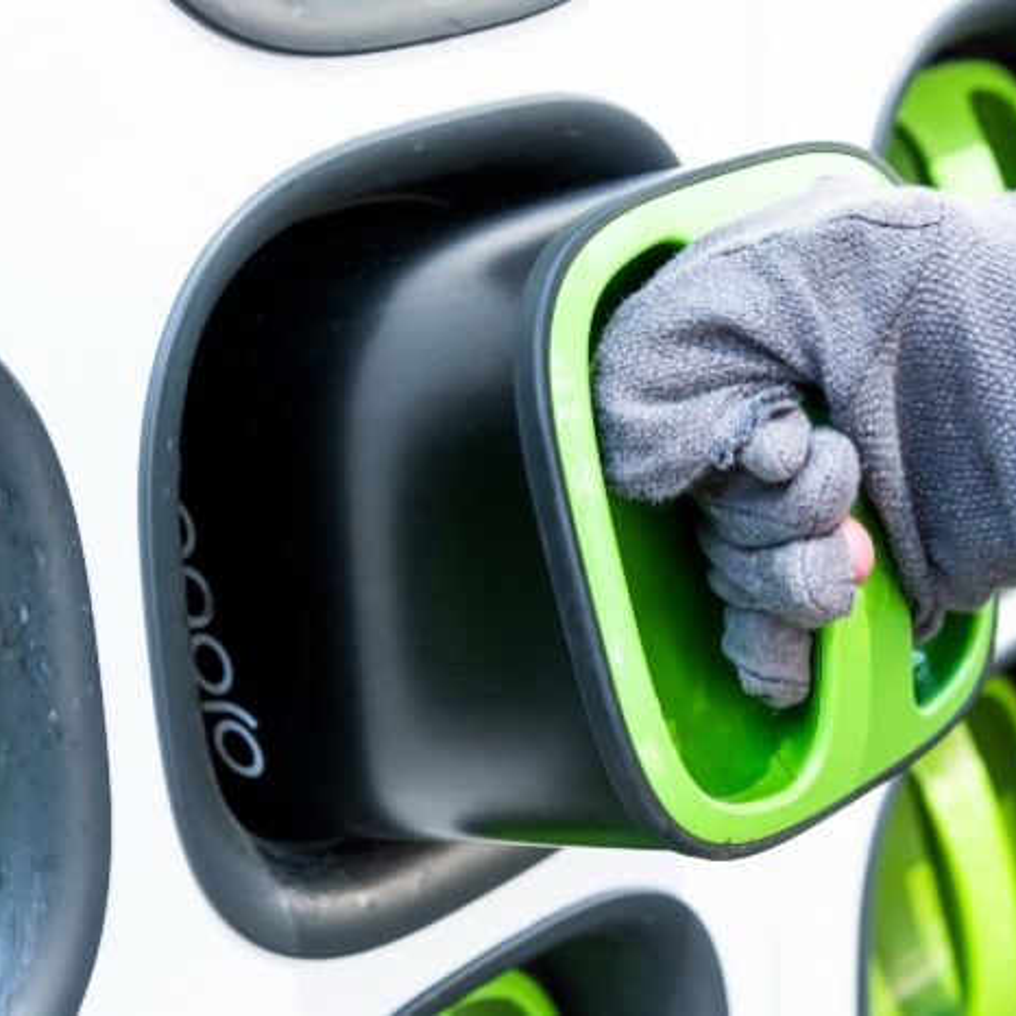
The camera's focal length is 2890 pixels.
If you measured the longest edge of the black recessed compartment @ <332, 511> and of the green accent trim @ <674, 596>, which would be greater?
black recessed compartment
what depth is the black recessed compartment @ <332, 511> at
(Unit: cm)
79.5
